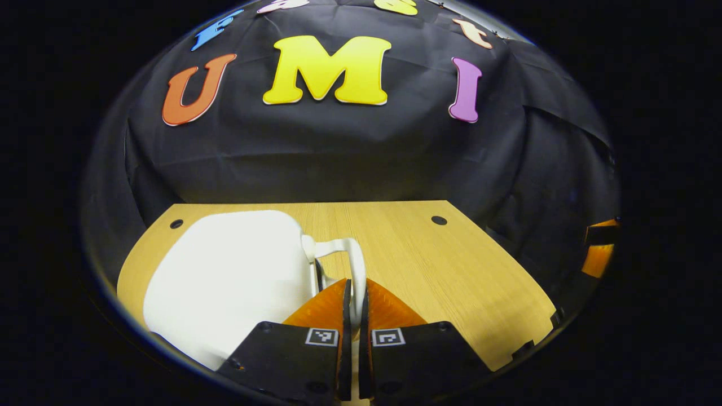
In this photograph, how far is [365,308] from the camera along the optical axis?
0.087 metres

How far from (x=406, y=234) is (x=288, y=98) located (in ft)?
1.631

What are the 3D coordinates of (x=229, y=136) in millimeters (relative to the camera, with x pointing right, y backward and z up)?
(-357, -357, 215)

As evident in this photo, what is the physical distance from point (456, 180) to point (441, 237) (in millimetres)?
289

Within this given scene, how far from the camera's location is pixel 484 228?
27.48 inches

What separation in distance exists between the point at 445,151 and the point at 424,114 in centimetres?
15.9

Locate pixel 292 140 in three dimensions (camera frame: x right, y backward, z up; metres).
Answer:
(-0.173, -0.409, 0.188)

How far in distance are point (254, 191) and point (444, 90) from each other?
26.71 inches

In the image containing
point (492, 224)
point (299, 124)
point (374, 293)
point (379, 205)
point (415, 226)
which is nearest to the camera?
point (374, 293)

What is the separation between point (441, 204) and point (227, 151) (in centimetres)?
71.6

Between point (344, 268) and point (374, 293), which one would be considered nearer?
point (374, 293)

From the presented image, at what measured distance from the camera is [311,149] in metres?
0.431

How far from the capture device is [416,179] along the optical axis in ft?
1.787

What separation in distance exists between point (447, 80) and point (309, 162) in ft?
1.748

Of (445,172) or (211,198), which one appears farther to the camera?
(445,172)

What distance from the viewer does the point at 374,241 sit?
392 millimetres

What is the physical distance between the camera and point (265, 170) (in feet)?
1.408

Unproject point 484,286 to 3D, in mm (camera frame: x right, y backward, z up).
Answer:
(265, -275, -195)

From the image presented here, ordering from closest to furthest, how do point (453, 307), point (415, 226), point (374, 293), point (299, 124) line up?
point (374, 293)
point (453, 307)
point (299, 124)
point (415, 226)

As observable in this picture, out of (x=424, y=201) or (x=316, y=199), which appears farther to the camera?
(x=424, y=201)

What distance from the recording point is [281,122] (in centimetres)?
38.0

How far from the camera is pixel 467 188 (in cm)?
60.8

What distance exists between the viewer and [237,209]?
43.5cm
